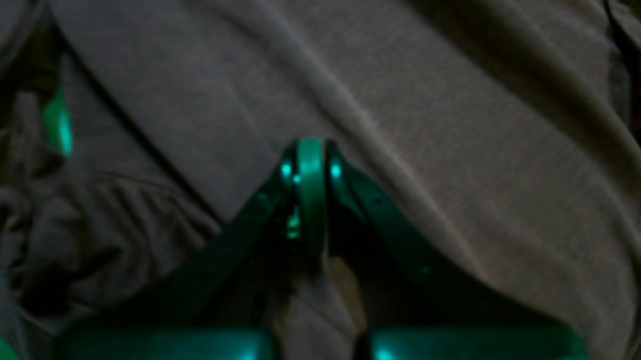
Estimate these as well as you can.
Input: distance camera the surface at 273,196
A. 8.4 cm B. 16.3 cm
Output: A
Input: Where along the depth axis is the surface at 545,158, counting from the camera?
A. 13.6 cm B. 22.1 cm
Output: A
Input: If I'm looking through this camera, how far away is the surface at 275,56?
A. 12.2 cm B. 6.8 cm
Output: A
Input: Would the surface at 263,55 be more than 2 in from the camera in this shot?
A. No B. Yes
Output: B
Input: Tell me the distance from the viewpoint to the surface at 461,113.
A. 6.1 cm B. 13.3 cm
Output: B
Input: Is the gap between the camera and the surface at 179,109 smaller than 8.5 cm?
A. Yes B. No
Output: B
